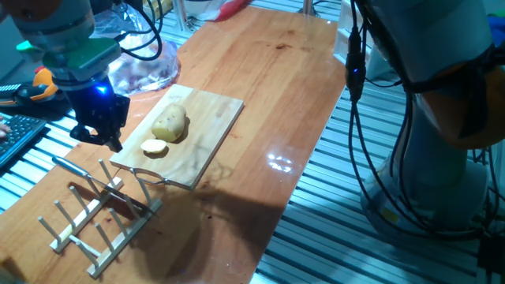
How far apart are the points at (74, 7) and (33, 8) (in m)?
0.049
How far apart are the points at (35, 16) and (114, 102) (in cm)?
21.4
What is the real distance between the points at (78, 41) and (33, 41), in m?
0.058
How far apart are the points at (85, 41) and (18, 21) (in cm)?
9.0
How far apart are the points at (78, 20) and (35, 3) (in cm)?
5.8
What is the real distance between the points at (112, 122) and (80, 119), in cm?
5.9
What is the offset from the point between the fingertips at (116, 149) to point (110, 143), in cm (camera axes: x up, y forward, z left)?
1.3, -2.8, 0.0
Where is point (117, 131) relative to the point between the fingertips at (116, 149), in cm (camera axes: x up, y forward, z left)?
3.5, -2.9, -1.4
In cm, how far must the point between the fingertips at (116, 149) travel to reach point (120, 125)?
5.4
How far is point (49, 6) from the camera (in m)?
0.467
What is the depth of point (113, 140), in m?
0.689
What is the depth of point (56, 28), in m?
0.490
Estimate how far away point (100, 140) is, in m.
0.660
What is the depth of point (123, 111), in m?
0.688
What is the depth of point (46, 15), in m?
0.474
